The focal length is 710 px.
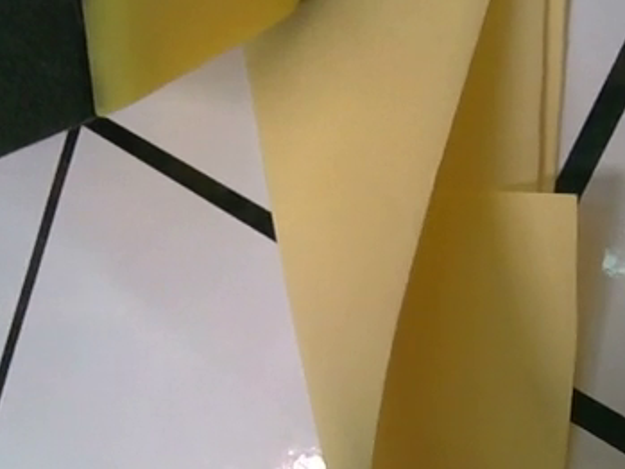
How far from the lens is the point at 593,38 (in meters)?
0.09

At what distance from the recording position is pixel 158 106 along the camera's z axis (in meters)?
0.14

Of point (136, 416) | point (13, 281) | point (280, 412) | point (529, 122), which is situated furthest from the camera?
point (13, 281)

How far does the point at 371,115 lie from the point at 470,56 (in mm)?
16

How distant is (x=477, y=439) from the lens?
91 millimetres

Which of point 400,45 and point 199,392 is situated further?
point 199,392

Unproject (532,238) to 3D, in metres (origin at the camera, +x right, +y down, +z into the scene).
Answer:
(0.028, 0.001, 0.089)

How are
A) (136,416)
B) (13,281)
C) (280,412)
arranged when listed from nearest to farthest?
(280,412), (136,416), (13,281)

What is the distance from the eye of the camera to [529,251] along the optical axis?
8.9 cm

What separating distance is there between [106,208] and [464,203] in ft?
0.26

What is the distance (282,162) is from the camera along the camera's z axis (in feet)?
0.38

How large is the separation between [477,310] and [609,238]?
0.02 metres

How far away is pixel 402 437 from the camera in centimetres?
9.6

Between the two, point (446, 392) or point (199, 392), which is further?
point (199, 392)

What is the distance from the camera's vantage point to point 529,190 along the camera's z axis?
91mm

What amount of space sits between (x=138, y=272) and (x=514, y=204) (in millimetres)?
76

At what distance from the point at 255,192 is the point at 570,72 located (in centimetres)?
5.4

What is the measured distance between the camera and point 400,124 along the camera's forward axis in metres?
0.10

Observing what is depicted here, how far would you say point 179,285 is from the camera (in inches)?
5.10

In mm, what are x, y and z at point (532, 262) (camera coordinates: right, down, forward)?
(28, 4, 89)

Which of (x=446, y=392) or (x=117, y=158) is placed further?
(x=117, y=158)

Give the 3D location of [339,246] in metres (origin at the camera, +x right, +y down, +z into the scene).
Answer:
(0.004, 0.002, 0.105)
